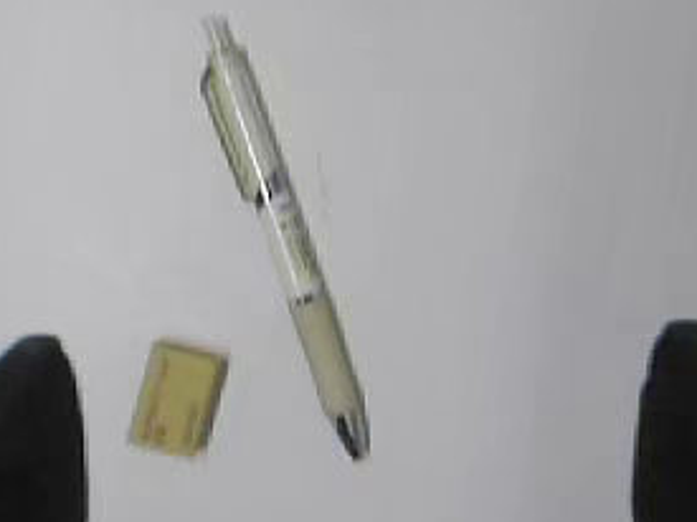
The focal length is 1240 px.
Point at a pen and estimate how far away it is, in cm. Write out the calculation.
Position in the image: (234, 100)
Endpoints: (207, 22), (359, 460)
Size in pixels = sqrt((359 - 207)**2 + (460 - 22)**2) = 464 px
Real size ~ 14.4 cm
Distance = focal length * real size / size in pixels = 1240 * 14.4 / 464 = 38.5 cm
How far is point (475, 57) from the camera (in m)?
0.390
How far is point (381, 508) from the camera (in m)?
0.390
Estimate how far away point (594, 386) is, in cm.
39.0
